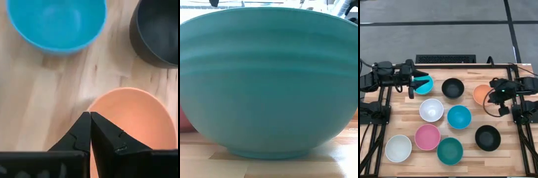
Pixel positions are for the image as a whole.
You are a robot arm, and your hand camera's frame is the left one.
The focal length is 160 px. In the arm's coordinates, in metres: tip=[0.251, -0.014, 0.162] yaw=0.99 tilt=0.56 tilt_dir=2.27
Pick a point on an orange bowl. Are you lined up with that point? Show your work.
Orange bowl: pixel (132, 123)
Spot straight below the gripper: (62, 117)
Error right in the picture ≈ 0.125 m
Error up in the picture ≈ -0.010 m
Picture right, in the arm's axes = (cos(yaw), sin(yaw)) = (cos(0.99), sin(0.99)) = (0.549, 0.836)
Picture up, in the arm's axes = (-sin(yaw), cos(yaw)) = (-0.836, 0.549)
Move = error right * picture right + error up * picture up = 0.125 * (0.549, 0.836) + (-0.010) * (-0.836, 0.549) = (0.077, 0.099) m
Target = tip + move = (0.251, -0.014) + (0.077, 0.099) = (0.328, 0.085) m
Distance to move = sqrt(0.077^2 + 0.099^2) = 0.125 m
Lined up (within 0.02 m)? 0.125 >= 0.02, so no
